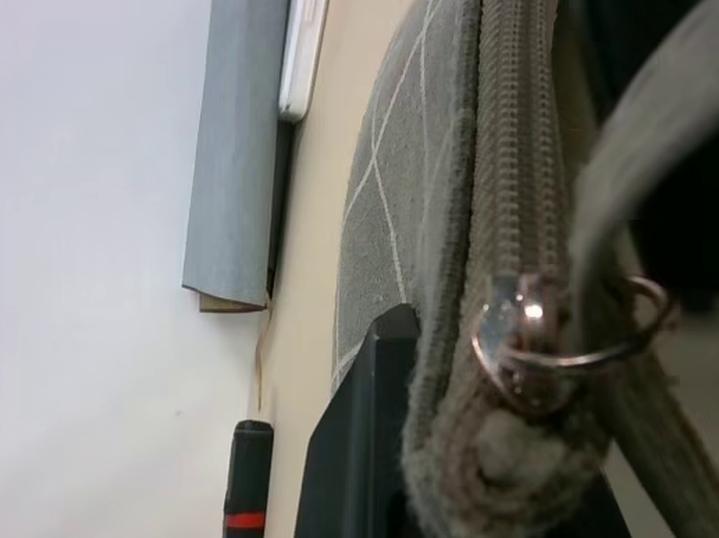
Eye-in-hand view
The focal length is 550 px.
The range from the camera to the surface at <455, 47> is 85mm.
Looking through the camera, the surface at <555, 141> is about 70mm away.
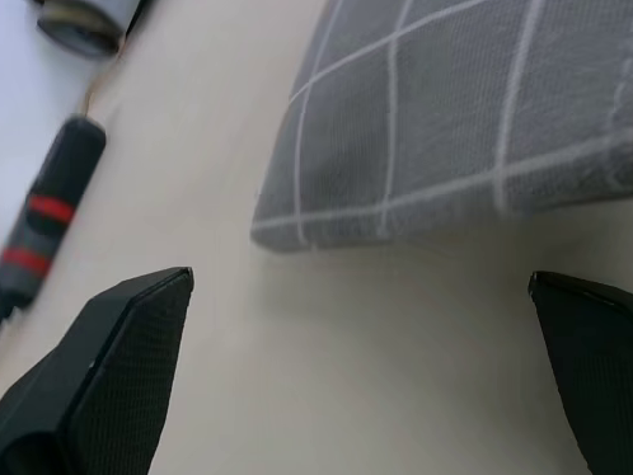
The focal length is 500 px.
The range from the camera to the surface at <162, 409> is 82mm.
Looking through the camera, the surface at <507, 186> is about 72mm away.
